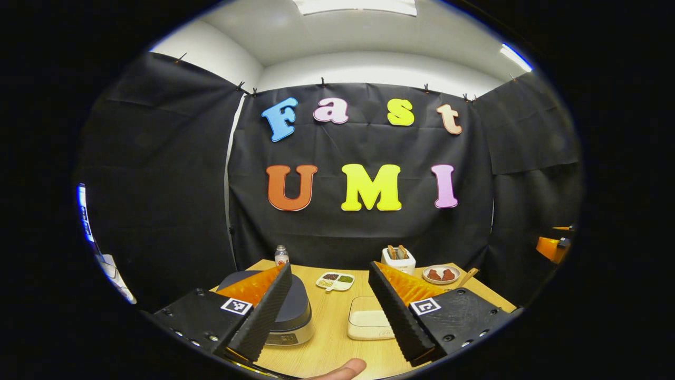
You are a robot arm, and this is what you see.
- point (251, 94) compared to point (440, 246), nearer: Point (440, 246).
- proximity winner point (444, 283) vs point (266, 177): Point (444, 283).
- estimated depth of point (245, 107): 0.956 m.
- distance from camera to point (334, 197): 0.908 m.
